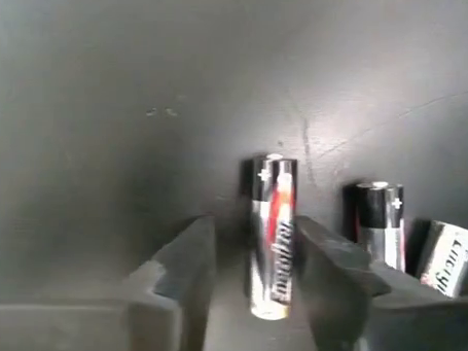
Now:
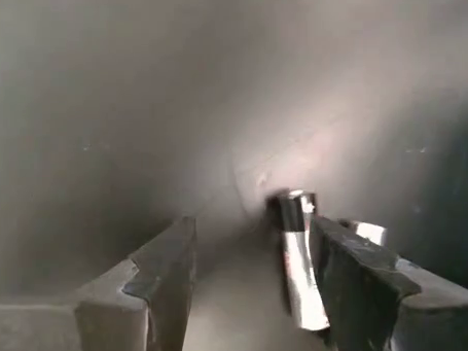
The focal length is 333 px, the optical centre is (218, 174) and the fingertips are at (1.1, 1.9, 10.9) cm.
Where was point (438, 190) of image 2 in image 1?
out of view
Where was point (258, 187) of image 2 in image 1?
[334, 174]
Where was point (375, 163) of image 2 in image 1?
out of view
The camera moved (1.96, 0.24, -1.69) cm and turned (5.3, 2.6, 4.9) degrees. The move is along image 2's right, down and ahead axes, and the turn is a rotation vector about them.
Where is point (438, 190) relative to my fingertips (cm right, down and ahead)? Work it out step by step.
Match in image 1: out of view, so can't triangulate
Depth by eye ≈ 15.0 cm
Right of the camera = (x - centre x) × depth / focal length = (438 - 218) × 15.0 / 333 = 9.9 cm
Down from the camera = (y - centre y) × depth / focal length = (190 - 174) × 15.0 / 333 = 0.7 cm
From the fingertips = (right, down, depth) - fingertips = (9.9, 0.7, 15.0) - (1.1, 1.9, 10.9) = (8.8, -1.2, 4.1) cm
If I closed now, would that point be between the fingertips? no
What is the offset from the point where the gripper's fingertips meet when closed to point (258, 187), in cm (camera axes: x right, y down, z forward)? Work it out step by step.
Match in image 1: (334, 174)
Lens distortion: small
Without the rotation = (334, 174) rotated by (-5.3, -2.6, -4.9) degrees = (319, 195)
Shift in x = 319 - 258 = 61 px
Pixels from centre = 319 - 218 = 101 px
Depth = (focal length × move right - pixels from centre × move ahead) / shift = (333 × 1.96 - 101 × (-1.69)) / 61 = (652.68 - (-170.69)) / 61 = 823.37 / 61 = 13.5 cm
Right of the camera = (x - centre x) × depth / focal length = (258 - 218) × 13.5 / 333 = 1.6 cm
Down from the camera = (y - centre y) × depth / focal length = (187 - 174) × 13.5 / 333 = 0.5 cm
From the fingertips = (right, down, depth) - fingertips = (1.6, 0.5, 13.5) - (1.1, 1.9, 10.9) = (0.5, -1.4, 2.6) cm
If I closed now, would that point be between the fingertips? no
